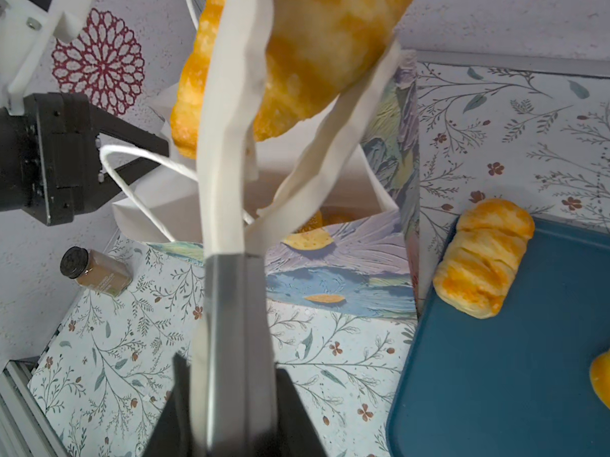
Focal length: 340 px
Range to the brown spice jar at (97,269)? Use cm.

46.0 cm

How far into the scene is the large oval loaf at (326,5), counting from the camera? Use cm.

10.1 cm

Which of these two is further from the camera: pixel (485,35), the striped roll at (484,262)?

Pixel (485,35)

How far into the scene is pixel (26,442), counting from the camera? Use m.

0.471 m

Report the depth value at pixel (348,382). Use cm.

40.2 cm

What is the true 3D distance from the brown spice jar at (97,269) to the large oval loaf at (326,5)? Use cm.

49.3 cm

